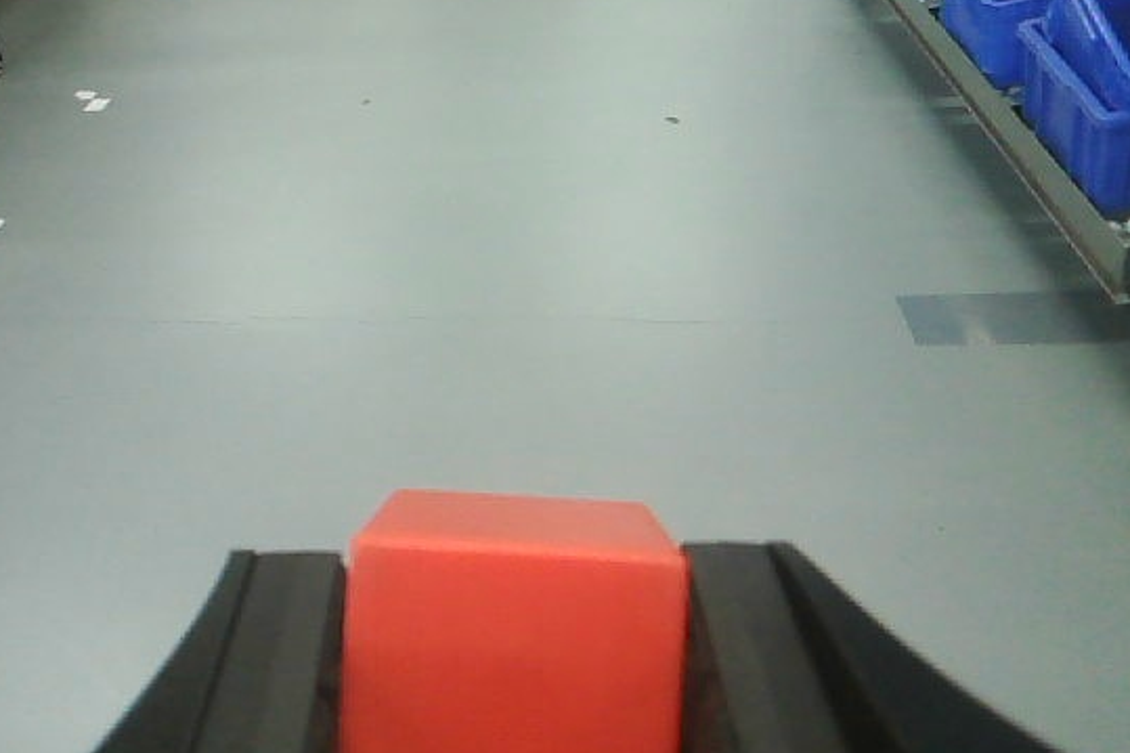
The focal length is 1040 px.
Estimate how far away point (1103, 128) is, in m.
1.350
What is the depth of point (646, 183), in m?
2.001
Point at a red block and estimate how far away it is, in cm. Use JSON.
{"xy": [516, 624], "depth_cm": 10.3}
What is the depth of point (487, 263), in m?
1.866
